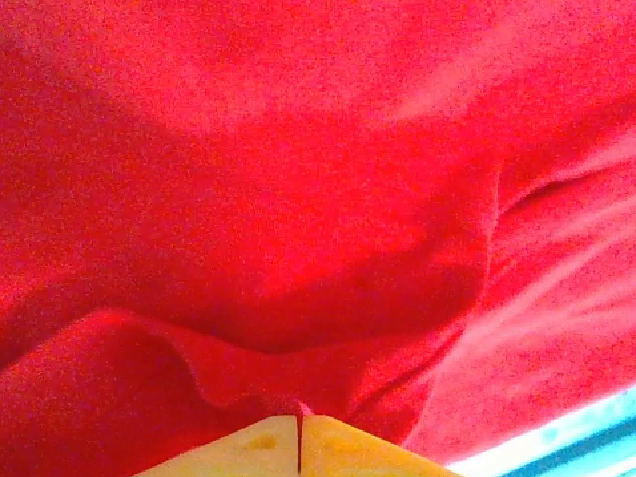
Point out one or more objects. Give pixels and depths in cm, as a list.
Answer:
- red t-shirt (258, 197): 12.9 cm

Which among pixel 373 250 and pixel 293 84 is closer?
pixel 293 84

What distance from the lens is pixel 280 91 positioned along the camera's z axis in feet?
0.385

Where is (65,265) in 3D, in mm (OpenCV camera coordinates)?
(-58, 6, 117)

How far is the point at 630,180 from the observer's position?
168mm

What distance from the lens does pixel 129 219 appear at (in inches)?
4.67

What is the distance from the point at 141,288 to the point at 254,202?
0.115ft

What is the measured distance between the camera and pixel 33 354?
122mm

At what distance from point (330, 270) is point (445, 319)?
1.43 inches

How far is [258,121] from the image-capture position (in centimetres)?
12.0

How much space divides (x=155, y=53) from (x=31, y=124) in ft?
0.097

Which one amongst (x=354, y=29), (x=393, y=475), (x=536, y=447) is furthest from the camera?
(x=536, y=447)

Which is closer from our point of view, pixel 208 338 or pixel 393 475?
pixel 393 475

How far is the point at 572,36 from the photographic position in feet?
0.463

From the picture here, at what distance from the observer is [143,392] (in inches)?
5.45

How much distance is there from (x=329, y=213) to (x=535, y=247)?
0.240 ft

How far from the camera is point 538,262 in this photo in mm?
173

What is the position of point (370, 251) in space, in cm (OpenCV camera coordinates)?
(1.4, 0.4, 14.7)
